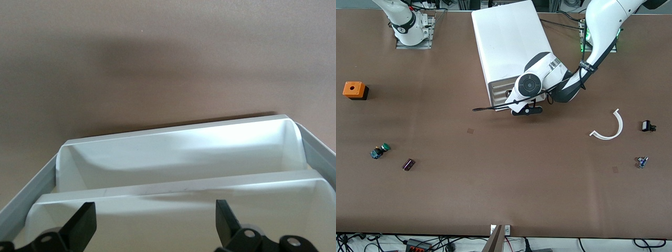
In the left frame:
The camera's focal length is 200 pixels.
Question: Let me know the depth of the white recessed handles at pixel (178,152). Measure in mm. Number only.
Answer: 229

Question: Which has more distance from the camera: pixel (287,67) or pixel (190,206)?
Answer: pixel (287,67)

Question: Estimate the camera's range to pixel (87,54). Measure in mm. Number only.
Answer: 205

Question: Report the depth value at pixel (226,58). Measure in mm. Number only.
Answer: 200

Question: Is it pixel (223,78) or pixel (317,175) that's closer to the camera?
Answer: pixel (317,175)

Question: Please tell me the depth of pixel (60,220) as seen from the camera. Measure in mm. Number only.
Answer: 189

